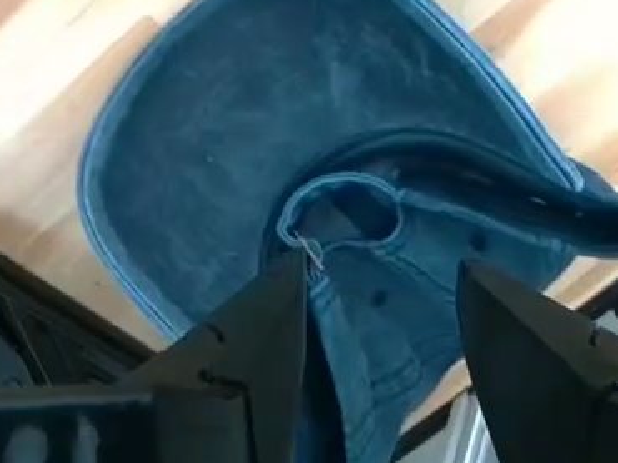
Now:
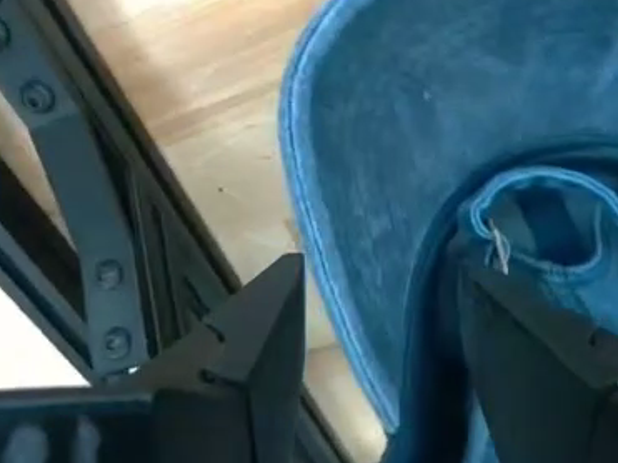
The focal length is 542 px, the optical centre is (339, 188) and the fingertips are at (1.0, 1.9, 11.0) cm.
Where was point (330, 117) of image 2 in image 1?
[131, 209]
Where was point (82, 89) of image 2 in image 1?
out of view
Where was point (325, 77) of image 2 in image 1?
[111, 183]
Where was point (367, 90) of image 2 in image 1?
[155, 176]
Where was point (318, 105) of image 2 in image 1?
[116, 206]
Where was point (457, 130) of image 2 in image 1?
[247, 173]
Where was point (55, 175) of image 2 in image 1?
out of view
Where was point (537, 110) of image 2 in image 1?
[304, 134]
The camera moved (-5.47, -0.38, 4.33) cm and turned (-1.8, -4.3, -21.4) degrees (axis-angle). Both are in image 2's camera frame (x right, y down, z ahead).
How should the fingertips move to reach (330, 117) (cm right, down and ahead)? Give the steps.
In image 1: (131, 209)
Lens distortion: small
With the camera's turn undone = (131, 209) rotated by (1.8, 4.3, 21.4) degrees = (185, 124)
Parallax in x = 185 − 330 = -145 px
Pixels from centre = 185 − 339 = -154 px
Depth = (focal length × move right − pixels from centre × move ahead) / parallax = (542 × (-5.47) − (-154) × 4.33) / (-145) = (-2964.74 − (-666.82)) / (-145) = -2297.92 / (-145) = 15.8 cm
Right of the camera = (x − centre x) × depth / focal length = (330 − 339) × 15.8 / 542 = -0.3 cm
Down from the camera = (y − centre y) × depth / focal length = (117 − 188) × 15.8 / 542 = -2.1 cm
From the fingertips = (right, down, depth) − fingertips = (-0.3, -2.1, 15.8) − (1.0, 1.9, 11.0) = (-1.3, -4.0, 4.8) cm
Is that point where the fingertips would close? no
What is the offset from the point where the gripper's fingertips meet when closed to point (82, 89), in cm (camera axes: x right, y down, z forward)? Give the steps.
In image 1: out of view, so can't triangulate
Estimated depth ≈ 17.7 cm
Right of the camera = (x − centre x) × depth / focal length = (82 − 339) × 17.7 / 542 = -8.4 cm
Down from the camera = (y − centre y) × depth / focal length = (89 − 188) × 17.7 / 542 = -3.2 cm
From the fingertips = (right, down, depth) − fingertips = (-8.4, -3.2, 17.7) − (1.0, 1.9, 11.0) = (-9.4, -5.1, 6.7) cm
Is that point where the fingertips would close? no
